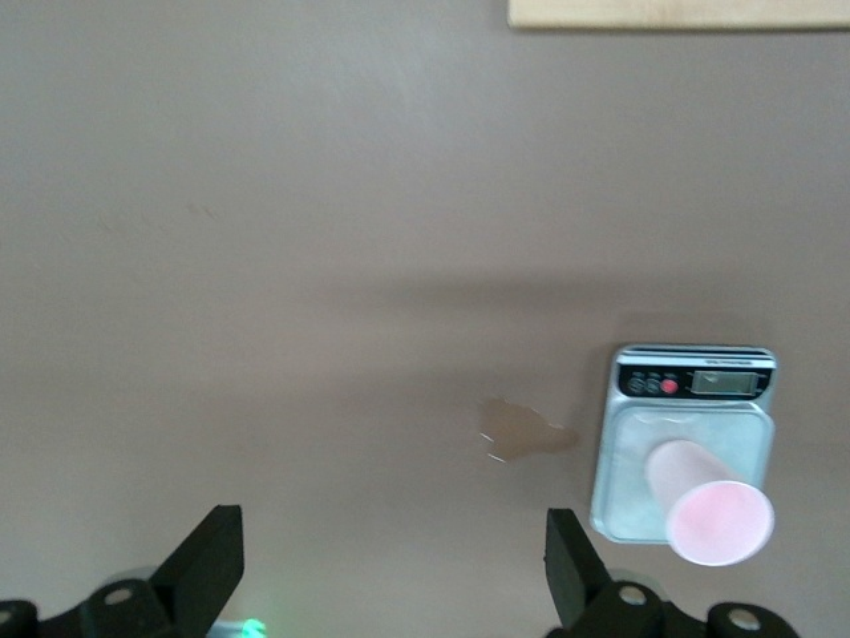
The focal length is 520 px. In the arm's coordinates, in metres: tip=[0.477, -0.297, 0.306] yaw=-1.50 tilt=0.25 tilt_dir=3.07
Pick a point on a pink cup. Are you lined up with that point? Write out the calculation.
Pink cup: pixel (711, 504)
Going straight down, the gripper lands at: (429, 279)
Offset right in the picture ≈ 0.217 m
Offset up in the picture ≈ -0.150 m
Picture right, in the arm's axes = (cos(yaw), sin(yaw)) = (cos(-1.50), sin(-1.50)) = (0.071, -0.997)
Picture up, in the arm's axes = (-sin(yaw), cos(yaw)) = (0.997, 0.071)
Move = offset right × picture right + offset up × picture up = 0.217 × (0.071, -0.997) + (-0.150) × (0.997, 0.071) = (-0.134, -0.227) m
Goal = tip + move = (0.477, -0.297) + (-0.134, -0.227) = (0.343, -0.524) m
Distance to move = √((-0.134)² + (-0.227)²) = 0.264 m
Lined up (within 0.02 m)? 0.264 ≥ 0.02, so no
